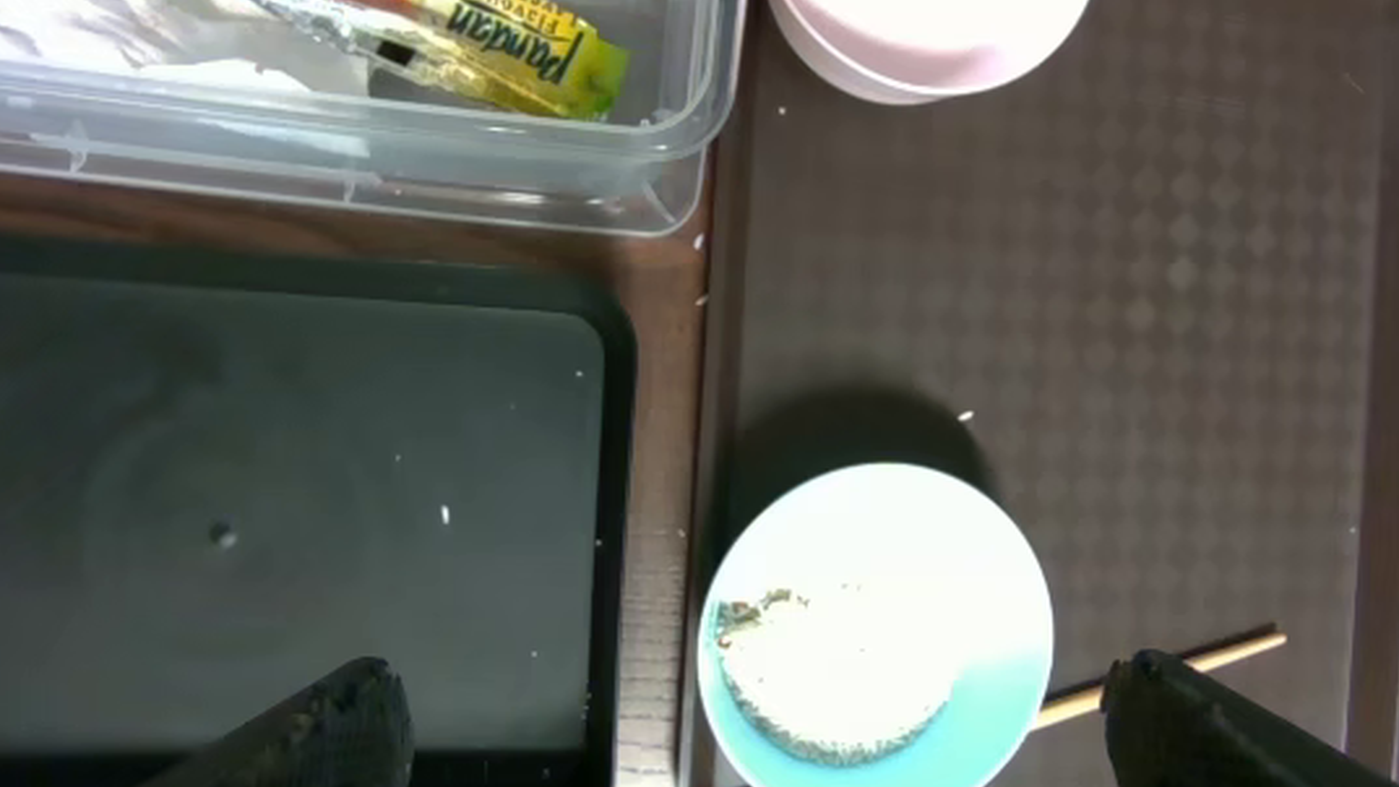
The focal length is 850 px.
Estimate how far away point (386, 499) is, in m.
0.293
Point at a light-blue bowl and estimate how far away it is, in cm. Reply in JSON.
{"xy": [881, 517], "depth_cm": 30.7}
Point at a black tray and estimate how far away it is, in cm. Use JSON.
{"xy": [214, 413], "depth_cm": 28.4}
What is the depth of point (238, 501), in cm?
28.5
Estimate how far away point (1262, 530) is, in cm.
35.0
